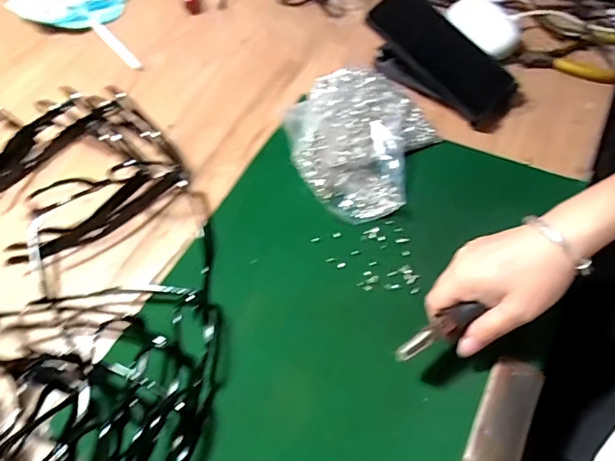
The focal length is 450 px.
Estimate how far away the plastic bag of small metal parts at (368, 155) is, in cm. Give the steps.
Endpoints: (296, 103), (404, 205)
Physical span: about 15.1 cm
Apparent span = sqrt((404 - 296)^2 + (205 - 103)^2) = 149 px
Distance = focal length * physical span / apparent span = 450 * 15.1 / 149 = 45.6 cm
